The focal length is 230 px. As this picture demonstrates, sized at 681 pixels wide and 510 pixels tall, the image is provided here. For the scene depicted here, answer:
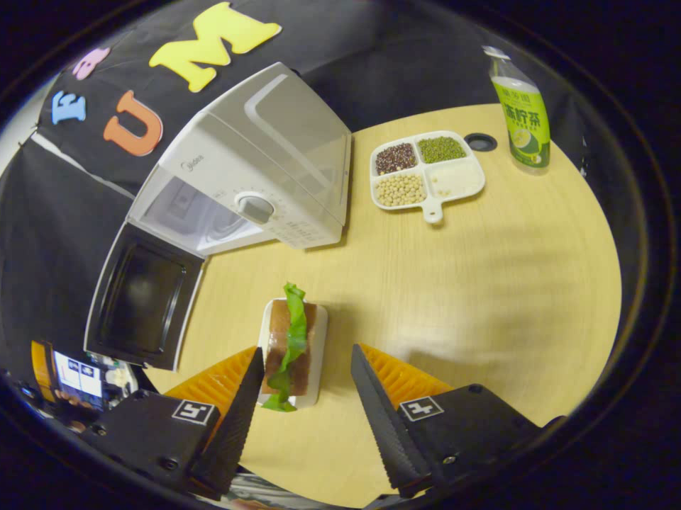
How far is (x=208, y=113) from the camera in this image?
0.139 meters

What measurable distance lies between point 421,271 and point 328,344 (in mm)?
144

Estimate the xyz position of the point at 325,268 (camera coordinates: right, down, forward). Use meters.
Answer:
(-0.021, 0.022, 0.311)

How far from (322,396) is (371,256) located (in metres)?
0.203

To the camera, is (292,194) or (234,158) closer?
(234,158)

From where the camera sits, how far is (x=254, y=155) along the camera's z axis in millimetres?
183

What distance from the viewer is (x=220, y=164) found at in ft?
0.563

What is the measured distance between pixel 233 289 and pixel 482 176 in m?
0.468

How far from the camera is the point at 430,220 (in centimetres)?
24.3

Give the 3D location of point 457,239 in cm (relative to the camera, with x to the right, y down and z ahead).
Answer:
(13.6, -2.0, 23.5)

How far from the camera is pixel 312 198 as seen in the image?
0.253m

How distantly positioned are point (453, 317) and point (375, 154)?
0.314 m

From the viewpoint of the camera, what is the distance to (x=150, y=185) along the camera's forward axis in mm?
238

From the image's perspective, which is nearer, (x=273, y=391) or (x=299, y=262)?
(x=273, y=391)

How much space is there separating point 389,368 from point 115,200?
3.786 feet

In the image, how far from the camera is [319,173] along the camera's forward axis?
0.903ft

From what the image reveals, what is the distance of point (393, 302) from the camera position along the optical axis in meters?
0.241

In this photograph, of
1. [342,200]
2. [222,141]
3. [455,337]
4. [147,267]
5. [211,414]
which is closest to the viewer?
[211,414]

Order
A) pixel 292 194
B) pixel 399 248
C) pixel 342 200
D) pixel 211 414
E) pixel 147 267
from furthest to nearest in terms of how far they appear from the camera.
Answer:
1. pixel 147 267
2. pixel 342 200
3. pixel 399 248
4. pixel 292 194
5. pixel 211 414

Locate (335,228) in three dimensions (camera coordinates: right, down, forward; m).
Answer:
(-0.005, -0.039, 0.290)

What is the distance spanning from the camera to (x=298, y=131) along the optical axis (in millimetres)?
251

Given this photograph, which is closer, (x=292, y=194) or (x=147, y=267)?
(x=292, y=194)

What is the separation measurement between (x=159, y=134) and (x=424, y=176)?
75.9cm
